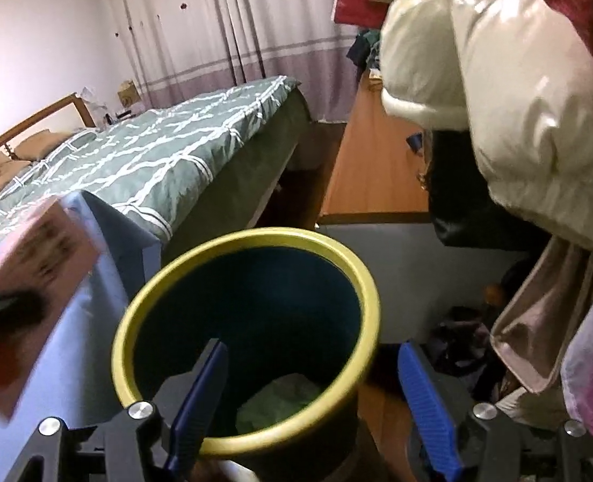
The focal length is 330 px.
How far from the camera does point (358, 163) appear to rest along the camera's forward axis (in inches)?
28.61

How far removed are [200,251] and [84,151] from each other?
2.062 meters

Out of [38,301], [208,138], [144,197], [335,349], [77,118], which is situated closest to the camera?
[38,301]

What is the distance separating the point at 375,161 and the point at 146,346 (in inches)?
24.05

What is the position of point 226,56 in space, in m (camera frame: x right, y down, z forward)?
(-0.642, -1.683, 2.618)

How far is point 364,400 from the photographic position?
83.2 centimetres

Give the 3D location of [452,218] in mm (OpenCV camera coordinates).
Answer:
(168, -26, 331)

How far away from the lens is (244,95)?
67.26 inches

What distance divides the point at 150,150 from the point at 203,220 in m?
0.483

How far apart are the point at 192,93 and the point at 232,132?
6.929 feet

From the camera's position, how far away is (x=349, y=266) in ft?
0.904

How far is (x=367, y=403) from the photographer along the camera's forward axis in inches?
32.34

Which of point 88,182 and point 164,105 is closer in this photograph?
point 88,182

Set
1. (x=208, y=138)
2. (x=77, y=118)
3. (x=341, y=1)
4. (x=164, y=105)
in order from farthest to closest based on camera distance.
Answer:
1. (x=164, y=105)
2. (x=77, y=118)
3. (x=208, y=138)
4. (x=341, y=1)

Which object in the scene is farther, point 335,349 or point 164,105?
point 164,105

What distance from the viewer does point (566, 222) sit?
12.3 cm

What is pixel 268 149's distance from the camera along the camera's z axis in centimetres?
149.4

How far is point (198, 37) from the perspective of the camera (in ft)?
8.337

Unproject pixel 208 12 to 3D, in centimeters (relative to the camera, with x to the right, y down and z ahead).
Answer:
(-80.8, -206.6, 237.9)

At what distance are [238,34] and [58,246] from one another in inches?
117.75

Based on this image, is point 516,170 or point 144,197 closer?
point 516,170

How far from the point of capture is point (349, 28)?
7.429 ft

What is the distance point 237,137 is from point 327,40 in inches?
70.69
